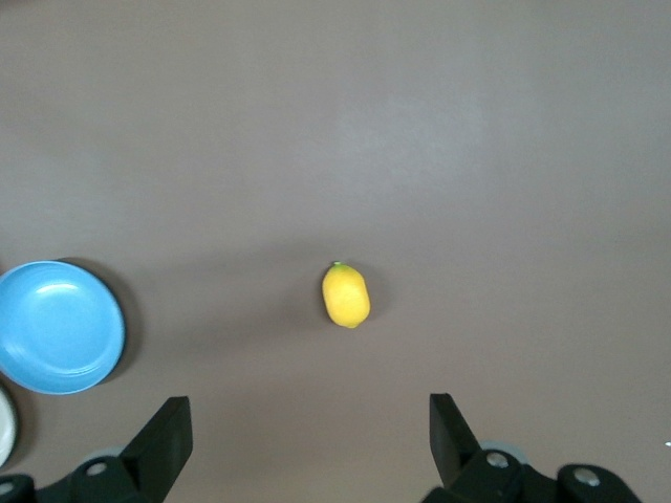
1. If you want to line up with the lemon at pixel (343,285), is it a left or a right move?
right
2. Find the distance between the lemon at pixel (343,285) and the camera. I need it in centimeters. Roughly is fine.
53 centimeters
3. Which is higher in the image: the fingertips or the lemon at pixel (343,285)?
the lemon at pixel (343,285)
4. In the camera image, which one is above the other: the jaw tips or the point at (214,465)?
the jaw tips
